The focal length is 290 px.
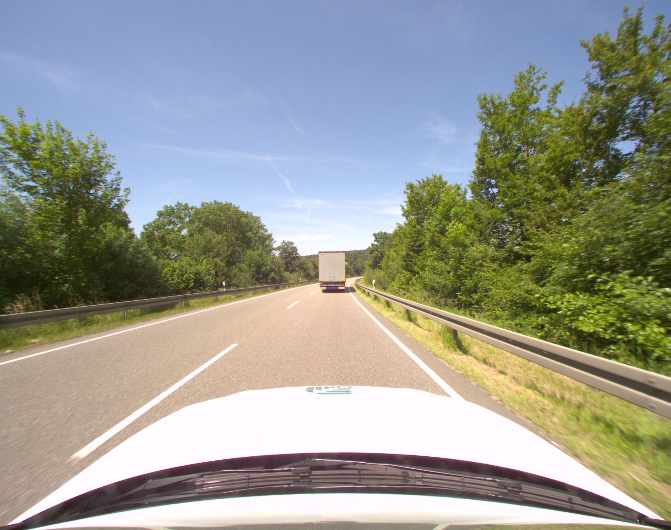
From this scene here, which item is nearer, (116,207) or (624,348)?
(624,348)

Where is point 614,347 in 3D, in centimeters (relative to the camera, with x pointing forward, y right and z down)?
(471, 440, 129)

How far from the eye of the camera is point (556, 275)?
6.94m

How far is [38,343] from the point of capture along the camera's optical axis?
6.42m

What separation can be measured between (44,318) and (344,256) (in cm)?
2133

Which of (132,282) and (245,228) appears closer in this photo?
(132,282)

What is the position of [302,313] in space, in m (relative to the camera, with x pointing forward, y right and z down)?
(12.25, -1.42, 2.05)

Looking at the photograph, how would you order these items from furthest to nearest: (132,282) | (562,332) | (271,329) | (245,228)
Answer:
1. (245,228)
2. (132,282)
3. (271,329)
4. (562,332)

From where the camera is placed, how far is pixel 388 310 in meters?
12.7

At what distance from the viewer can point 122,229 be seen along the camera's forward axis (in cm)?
1738

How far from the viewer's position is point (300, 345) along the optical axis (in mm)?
6478

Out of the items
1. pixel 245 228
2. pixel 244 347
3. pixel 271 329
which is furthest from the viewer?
pixel 245 228

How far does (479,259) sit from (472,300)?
1.93 m

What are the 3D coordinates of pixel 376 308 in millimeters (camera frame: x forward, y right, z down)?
(13575, 1856, 2034)

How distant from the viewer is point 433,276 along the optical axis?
12.5 m

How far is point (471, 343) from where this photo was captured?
6.00 meters

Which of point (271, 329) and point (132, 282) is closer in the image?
point (271, 329)

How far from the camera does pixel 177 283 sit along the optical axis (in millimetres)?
19043

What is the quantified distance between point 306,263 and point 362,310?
207 feet

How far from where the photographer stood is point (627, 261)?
6.46 meters

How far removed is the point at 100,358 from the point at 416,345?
643cm

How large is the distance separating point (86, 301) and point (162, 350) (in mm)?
9558

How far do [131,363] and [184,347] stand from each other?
127 centimetres
